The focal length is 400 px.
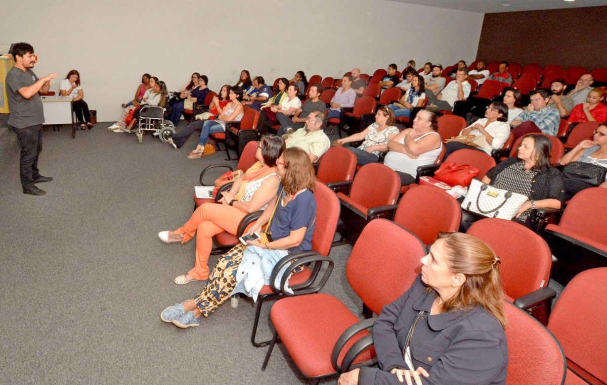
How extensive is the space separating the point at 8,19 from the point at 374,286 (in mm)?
8544

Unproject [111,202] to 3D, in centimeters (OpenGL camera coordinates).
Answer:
(-206, -11, -425)

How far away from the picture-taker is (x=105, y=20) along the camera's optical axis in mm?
7871

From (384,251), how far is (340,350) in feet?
1.80

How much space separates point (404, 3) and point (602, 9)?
15.1ft

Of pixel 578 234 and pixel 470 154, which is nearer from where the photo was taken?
pixel 578 234

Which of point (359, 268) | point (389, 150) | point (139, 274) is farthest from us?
point (389, 150)

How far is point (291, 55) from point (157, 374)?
8.94 meters

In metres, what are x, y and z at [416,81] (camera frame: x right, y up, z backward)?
(1.92, 1.90, -6.75)

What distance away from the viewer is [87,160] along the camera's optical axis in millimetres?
5633

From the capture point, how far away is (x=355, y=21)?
10.4 metres

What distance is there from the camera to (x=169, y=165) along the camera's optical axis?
18.5ft

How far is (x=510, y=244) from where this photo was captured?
80.4 inches

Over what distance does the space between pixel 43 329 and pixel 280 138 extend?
2.01 m

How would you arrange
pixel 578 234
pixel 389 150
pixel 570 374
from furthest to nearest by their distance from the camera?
1. pixel 389 150
2. pixel 578 234
3. pixel 570 374

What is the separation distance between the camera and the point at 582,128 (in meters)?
4.52

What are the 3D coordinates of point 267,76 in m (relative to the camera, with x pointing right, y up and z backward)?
(-0.88, 2.88, -9.77)

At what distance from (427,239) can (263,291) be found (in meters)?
1.09

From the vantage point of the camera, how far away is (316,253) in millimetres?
2193

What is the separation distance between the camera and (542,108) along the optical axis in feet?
16.1

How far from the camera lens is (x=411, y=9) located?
11047 mm

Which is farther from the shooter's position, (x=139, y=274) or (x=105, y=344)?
(x=139, y=274)

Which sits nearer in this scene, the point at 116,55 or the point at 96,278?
the point at 96,278
